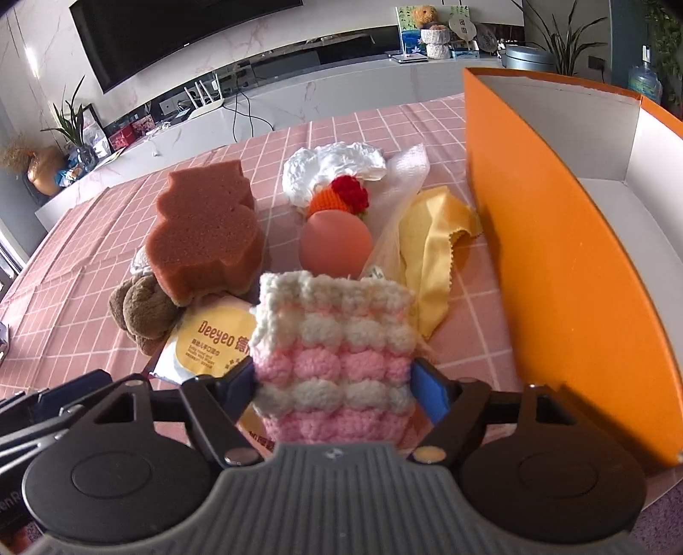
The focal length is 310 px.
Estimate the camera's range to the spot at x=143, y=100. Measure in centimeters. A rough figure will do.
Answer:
139 centimeters
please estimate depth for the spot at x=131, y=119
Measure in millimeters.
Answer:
1469 millimeters
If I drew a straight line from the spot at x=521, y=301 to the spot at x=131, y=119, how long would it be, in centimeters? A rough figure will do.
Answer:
216 centimeters
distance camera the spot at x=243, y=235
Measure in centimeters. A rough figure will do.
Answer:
19 centimeters
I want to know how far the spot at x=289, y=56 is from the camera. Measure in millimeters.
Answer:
1335 millimeters
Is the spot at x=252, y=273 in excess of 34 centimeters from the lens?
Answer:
no
